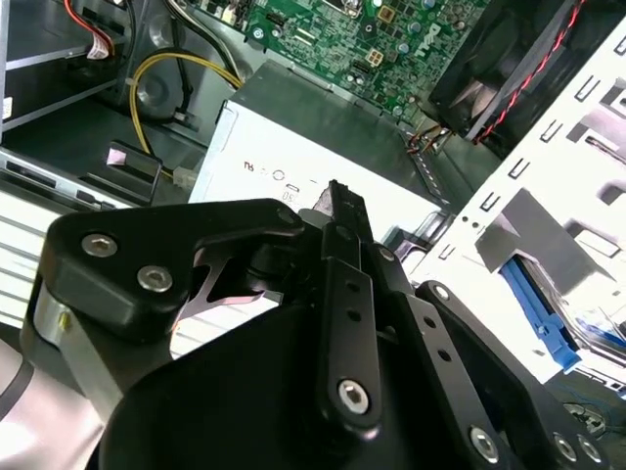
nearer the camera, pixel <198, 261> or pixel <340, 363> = Pixel <340, 363>
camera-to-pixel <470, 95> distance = 22 centimeters
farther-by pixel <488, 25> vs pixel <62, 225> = 16 centimeters
